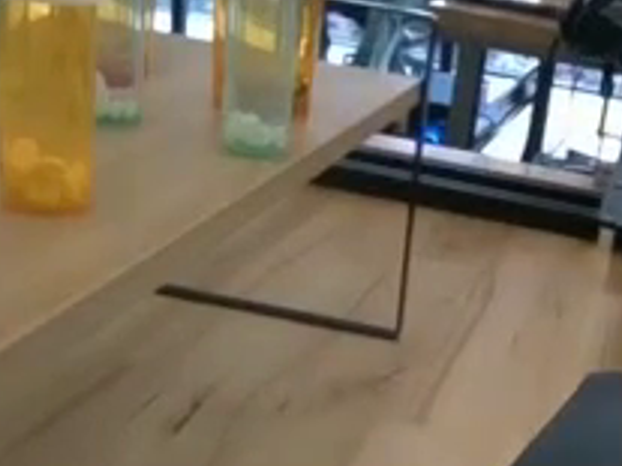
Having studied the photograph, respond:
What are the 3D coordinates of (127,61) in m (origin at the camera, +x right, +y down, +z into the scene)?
(-0.060, -0.059, 0.359)

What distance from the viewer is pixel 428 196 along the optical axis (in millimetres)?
779

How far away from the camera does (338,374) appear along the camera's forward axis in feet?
1.663

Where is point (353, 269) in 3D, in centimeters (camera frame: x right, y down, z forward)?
(3.0, 2.3, 64.0)

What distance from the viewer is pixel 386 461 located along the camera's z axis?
0.434 metres

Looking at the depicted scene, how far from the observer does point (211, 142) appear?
35.8cm

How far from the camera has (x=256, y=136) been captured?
0.340 m

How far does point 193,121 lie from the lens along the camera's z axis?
1.253 feet

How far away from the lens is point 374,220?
0.732m

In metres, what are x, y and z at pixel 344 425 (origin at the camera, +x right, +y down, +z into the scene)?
(0.017, 0.090, 0.463)

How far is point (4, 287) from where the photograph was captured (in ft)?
0.761

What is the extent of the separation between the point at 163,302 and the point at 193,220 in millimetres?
300

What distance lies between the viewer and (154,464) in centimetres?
42.5

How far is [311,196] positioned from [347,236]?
0.082m
